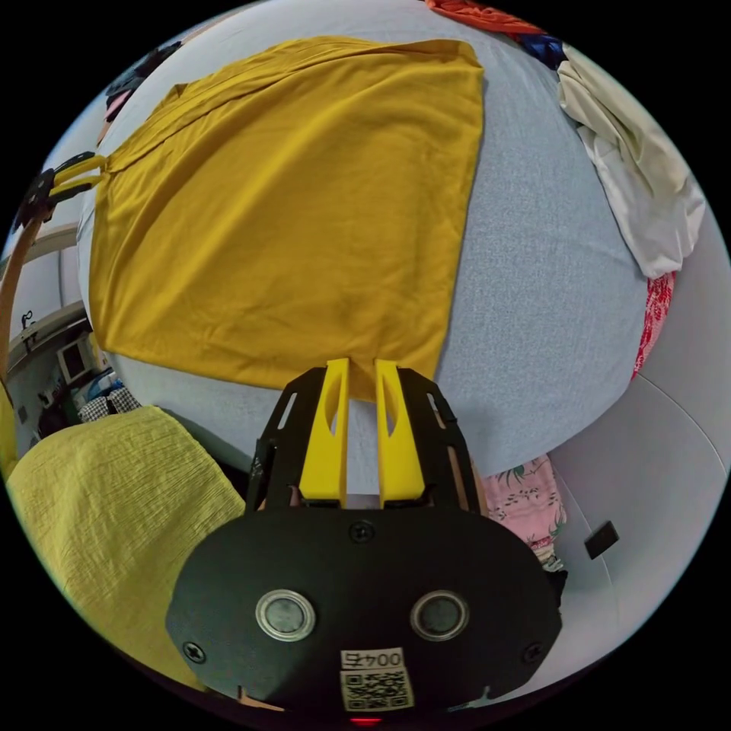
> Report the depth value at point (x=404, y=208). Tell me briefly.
About 15 centimetres from the camera.
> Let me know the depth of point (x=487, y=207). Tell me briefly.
About 15 centimetres.
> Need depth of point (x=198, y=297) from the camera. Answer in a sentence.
Its depth is about 19 centimetres.
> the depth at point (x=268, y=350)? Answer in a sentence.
Point (x=268, y=350) sits about 22 centimetres away.
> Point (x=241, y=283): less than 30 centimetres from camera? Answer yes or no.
yes
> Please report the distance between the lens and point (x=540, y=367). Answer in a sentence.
The camera is 22 centimetres from point (x=540, y=367).
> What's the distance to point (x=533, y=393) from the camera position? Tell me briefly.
Looks like 23 centimetres.
